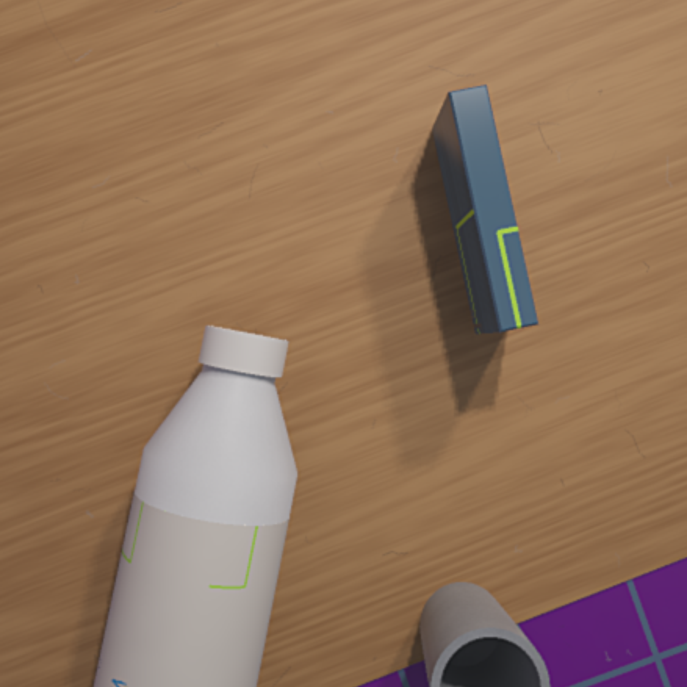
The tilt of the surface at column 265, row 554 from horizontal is 55 deg.
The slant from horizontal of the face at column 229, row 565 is 26 deg.
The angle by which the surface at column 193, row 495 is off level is 8 deg.
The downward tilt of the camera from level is 89 deg.
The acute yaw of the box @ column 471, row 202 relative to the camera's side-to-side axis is 79 deg.
